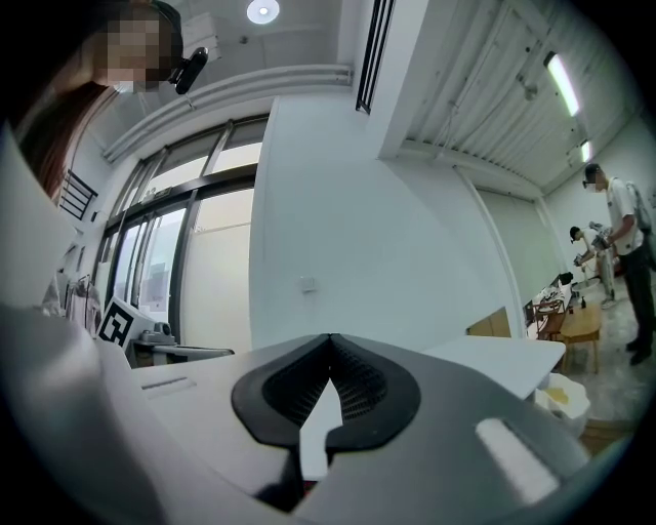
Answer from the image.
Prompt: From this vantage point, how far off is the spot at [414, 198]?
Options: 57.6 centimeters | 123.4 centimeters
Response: 123.4 centimeters

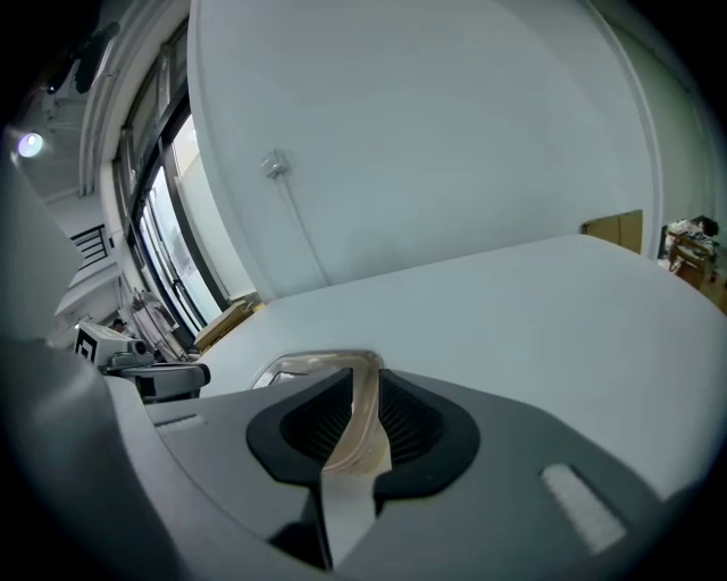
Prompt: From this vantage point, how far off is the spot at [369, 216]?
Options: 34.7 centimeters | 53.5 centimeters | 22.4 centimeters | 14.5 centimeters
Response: 53.5 centimeters

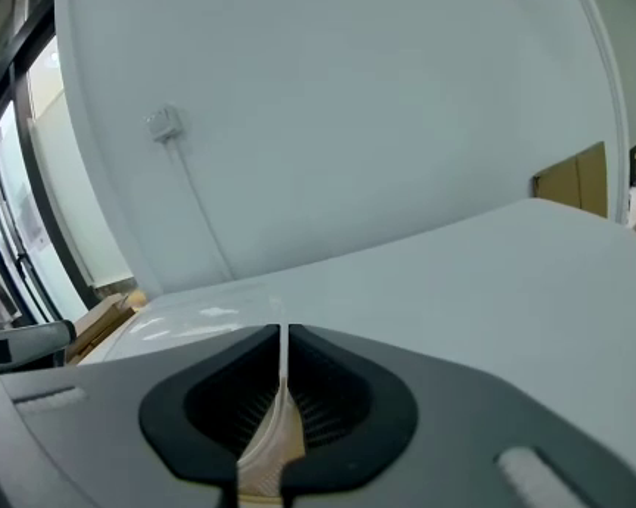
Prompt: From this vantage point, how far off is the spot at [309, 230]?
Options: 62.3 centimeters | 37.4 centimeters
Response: 62.3 centimeters

